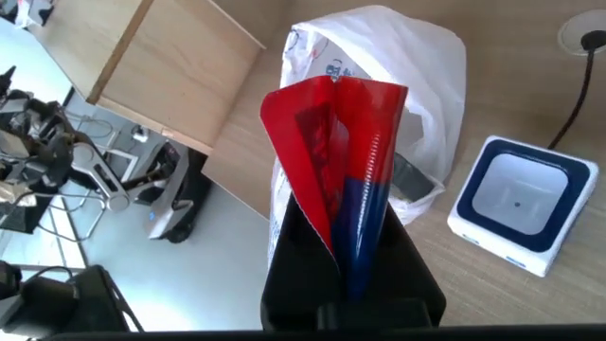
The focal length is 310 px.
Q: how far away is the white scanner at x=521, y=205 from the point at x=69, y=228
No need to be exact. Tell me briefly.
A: 3555 mm or so.
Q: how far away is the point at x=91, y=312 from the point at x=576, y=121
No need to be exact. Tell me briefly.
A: 698 mm or so.
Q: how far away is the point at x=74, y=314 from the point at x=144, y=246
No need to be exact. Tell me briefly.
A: 1861 mm or so.
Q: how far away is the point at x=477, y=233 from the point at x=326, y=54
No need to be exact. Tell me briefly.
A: 328 mm or so.
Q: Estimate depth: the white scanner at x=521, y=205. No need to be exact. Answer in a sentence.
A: That's 291 mm.
